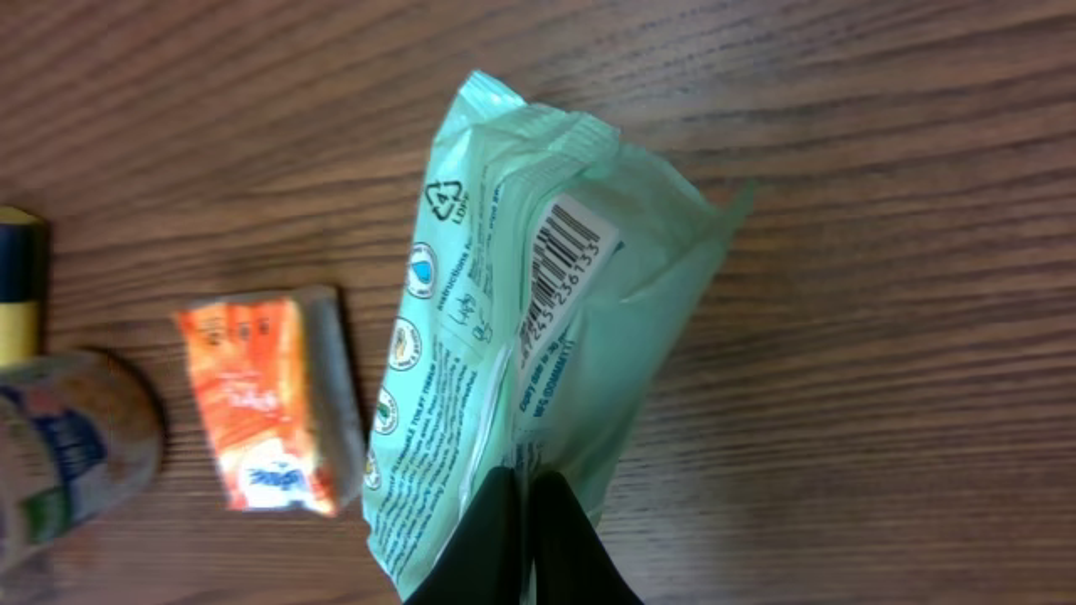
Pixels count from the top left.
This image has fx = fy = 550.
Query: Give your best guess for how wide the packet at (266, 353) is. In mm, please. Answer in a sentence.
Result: The width across the packet at (266, 353) works out to 52 millimetres.
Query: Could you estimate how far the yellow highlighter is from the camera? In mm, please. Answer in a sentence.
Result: The estimated depth of the yellow highlighter from the camera is 208 millimetres.
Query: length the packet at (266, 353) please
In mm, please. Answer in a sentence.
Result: Measured along its longest side, the packet at (266, 353) is about 72 millimetres.
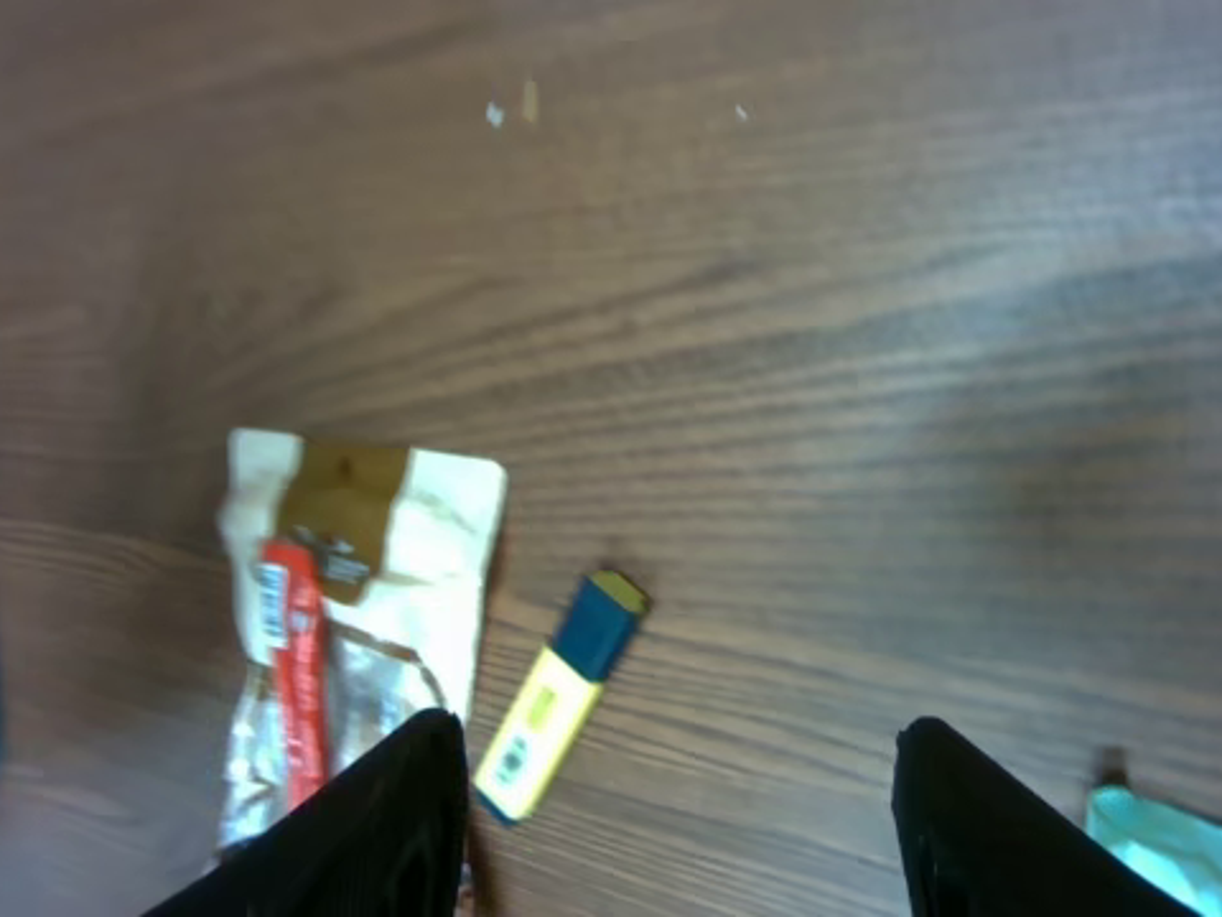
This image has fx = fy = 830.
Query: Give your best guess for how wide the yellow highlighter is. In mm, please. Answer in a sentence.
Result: The width across the yellow highlighter works out to 26 millimetres.
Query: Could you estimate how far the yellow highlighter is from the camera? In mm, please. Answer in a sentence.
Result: The estimated depth of the yellow highlighter from the camera is 297 millimetres.
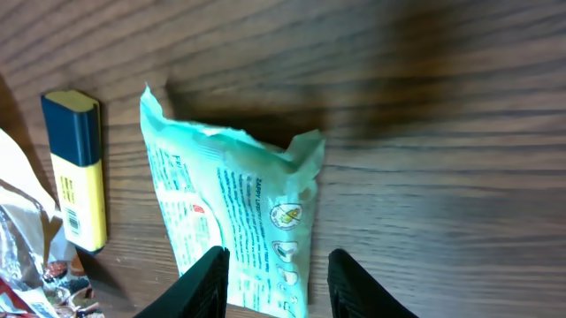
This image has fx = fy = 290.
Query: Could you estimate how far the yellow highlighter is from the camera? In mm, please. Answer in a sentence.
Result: The estimated depth of the yellow highlighter from the camera is 133 millimetres.
